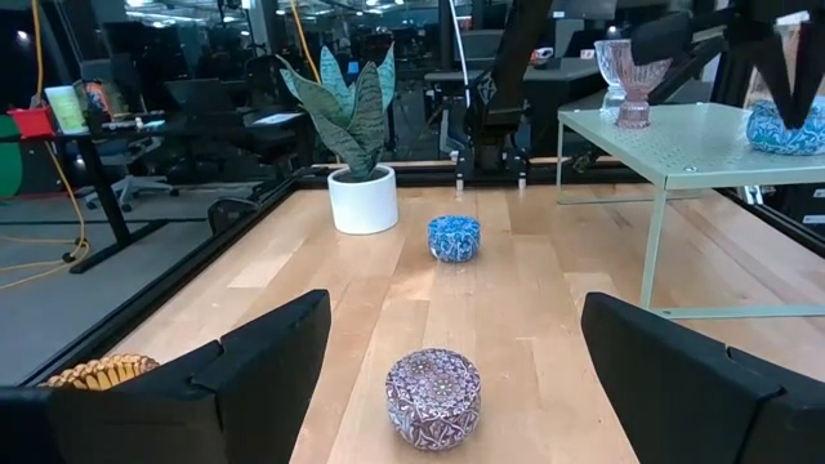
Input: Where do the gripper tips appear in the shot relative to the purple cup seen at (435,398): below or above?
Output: Above
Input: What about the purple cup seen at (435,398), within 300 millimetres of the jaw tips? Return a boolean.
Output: True
